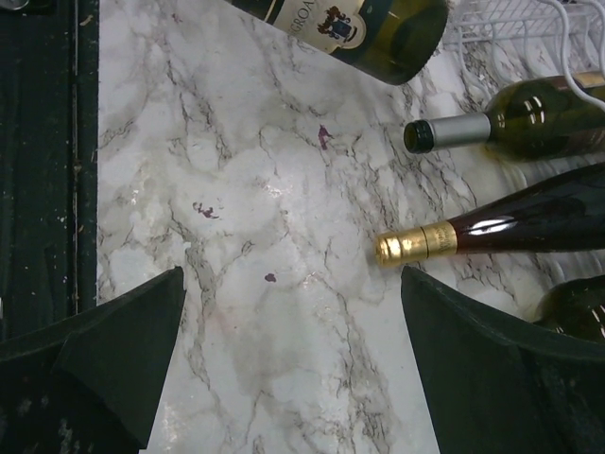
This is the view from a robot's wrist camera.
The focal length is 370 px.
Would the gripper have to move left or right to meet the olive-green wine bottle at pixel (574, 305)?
right
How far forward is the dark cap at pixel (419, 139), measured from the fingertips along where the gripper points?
approximately 17.6 cm
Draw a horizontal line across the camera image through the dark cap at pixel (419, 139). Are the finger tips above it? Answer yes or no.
no
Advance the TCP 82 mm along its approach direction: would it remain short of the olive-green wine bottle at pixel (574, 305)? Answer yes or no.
no
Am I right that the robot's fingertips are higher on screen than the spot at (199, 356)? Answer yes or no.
yes
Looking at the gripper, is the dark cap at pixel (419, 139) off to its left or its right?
right
